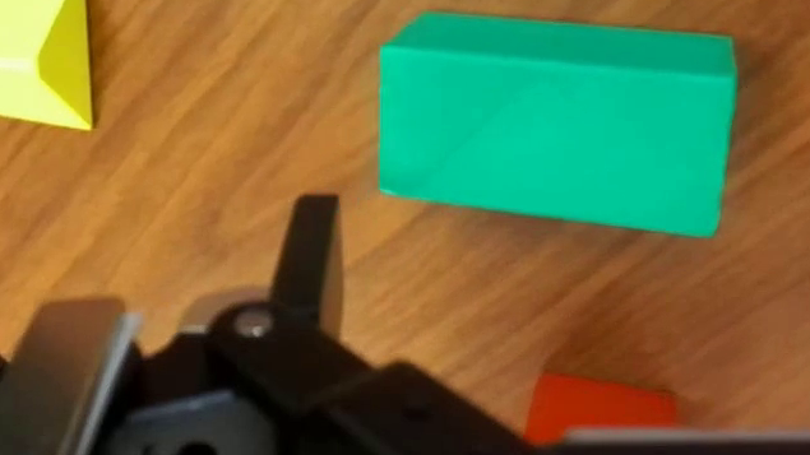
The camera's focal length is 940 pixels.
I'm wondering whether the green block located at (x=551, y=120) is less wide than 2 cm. no
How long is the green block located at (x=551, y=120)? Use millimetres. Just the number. 64
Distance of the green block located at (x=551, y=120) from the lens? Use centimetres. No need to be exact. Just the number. 17
